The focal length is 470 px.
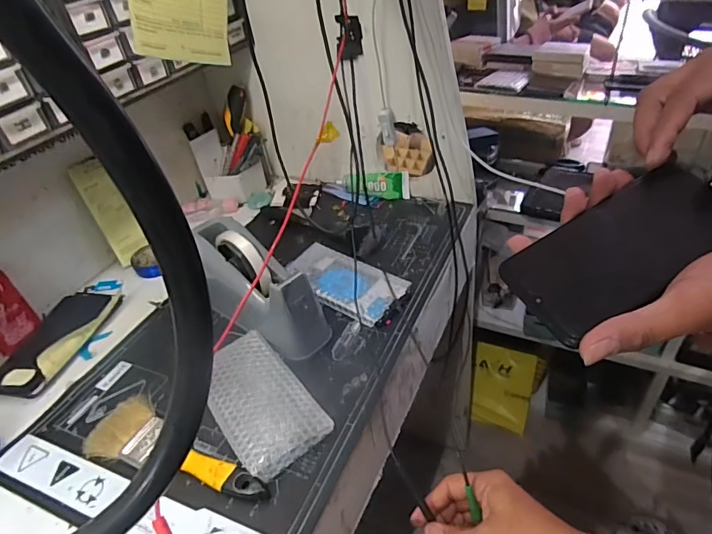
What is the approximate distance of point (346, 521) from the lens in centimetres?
48.0

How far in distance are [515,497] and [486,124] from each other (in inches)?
43.40

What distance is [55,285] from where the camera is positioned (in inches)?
26.96

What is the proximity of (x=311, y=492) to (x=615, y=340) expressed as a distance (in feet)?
1.011

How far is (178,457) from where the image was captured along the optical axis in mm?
240

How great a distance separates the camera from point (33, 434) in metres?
0.520

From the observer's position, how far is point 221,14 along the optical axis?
1.419 ft

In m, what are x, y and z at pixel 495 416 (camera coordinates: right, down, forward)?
(0.386, 0.412, 1.264)

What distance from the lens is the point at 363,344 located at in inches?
21.96

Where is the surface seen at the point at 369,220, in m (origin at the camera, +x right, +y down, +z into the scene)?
(0.024, -0.073, 0.746)

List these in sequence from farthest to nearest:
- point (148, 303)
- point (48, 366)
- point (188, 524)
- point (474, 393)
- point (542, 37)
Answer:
point (542, 37) > point (474, 393) > point (148, 303) > point (48, 366) > point (188, 524)

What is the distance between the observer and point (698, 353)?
99.4cm

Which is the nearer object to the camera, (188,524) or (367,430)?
(188,524)

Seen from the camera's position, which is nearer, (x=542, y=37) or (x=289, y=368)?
(x=289, y=368)

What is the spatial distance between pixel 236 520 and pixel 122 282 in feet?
1.365

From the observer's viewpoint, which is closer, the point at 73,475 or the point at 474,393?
the point at 73,475

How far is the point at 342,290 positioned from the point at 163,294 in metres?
0.254

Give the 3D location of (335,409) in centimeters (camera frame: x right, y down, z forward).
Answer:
(-2.0, 14.9, 49.5)

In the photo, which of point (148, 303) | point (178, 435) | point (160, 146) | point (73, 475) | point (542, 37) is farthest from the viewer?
point (542, 37)

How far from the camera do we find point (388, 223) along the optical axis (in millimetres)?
741

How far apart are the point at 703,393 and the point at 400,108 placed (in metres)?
1.026

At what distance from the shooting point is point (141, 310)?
0.658 metres

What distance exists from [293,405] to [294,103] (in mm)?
518
